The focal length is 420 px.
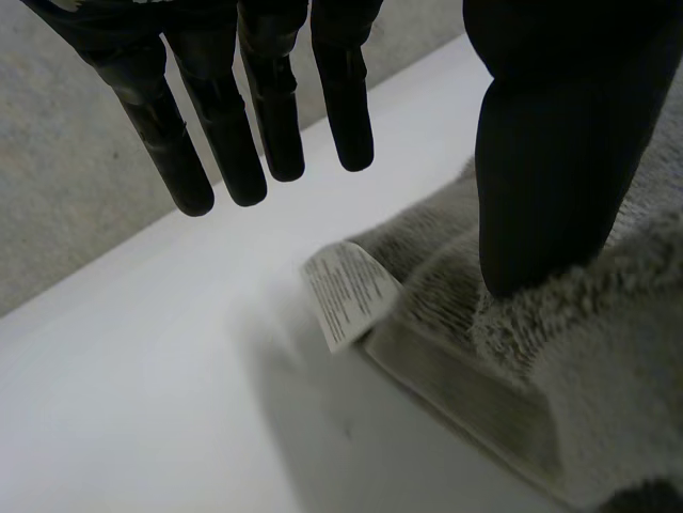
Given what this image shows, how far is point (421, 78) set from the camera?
0.577 meters

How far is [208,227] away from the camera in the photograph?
17.78 inches

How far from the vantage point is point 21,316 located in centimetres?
50.1

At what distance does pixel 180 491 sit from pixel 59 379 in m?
0.193

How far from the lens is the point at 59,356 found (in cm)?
34.0

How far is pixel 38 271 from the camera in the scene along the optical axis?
0.552m

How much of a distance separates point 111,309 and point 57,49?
1.107 ft

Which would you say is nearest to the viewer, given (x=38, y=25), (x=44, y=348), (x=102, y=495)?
(x=102, y=495)

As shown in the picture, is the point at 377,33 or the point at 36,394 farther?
the point at 377,33

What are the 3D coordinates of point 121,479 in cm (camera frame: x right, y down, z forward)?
(-10.0, 9.9, 18.7)

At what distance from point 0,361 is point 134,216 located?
0.244 meters

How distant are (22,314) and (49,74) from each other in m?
0.291

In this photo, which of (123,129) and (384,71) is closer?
(123,129)

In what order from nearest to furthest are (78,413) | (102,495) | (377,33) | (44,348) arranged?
(102,495), (78,413), (44,348), (377,33)

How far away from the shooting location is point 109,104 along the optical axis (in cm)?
52.7

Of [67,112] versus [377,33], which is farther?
[377,33]

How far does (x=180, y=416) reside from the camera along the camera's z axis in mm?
205

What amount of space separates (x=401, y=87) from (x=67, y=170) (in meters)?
0.455

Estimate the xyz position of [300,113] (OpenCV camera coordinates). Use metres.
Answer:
(-0.063, -0.220, 0.629)

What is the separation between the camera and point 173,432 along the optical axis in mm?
199

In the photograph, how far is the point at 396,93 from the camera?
571mm

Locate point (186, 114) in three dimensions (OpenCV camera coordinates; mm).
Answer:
(-212, -197, 565)

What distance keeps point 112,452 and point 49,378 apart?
0.148 m
